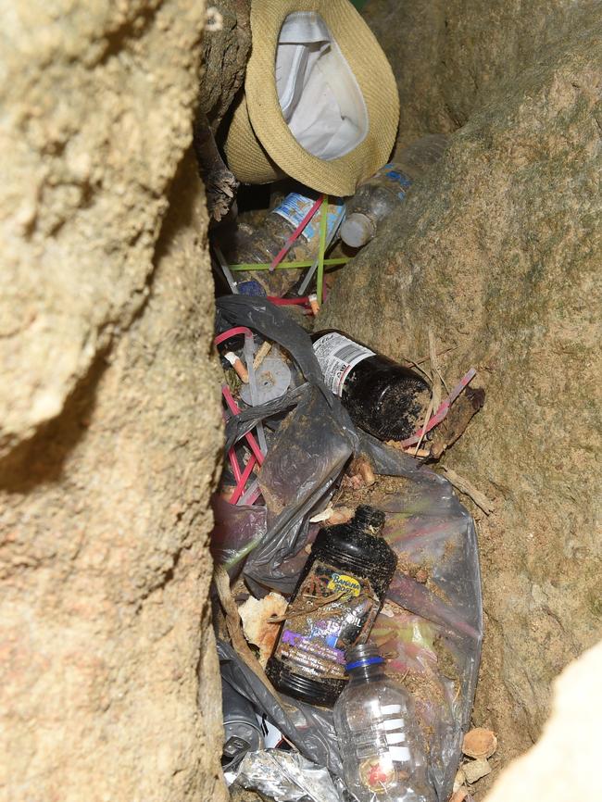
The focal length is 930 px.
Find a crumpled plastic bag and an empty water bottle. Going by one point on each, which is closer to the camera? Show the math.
Crumpled plastic bag: at (285, 712), depth ≈ 79.7 cm
Empty water bottle: at (278, 237), depth ≈ 104.7 cm
Compare the depths: 79.7 < 104.7
Answer: crumpled plastic bag
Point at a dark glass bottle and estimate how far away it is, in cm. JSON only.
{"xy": [332, 607], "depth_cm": 80.4}
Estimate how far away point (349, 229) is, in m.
1.03
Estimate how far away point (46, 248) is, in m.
0.51
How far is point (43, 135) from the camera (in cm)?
49.1
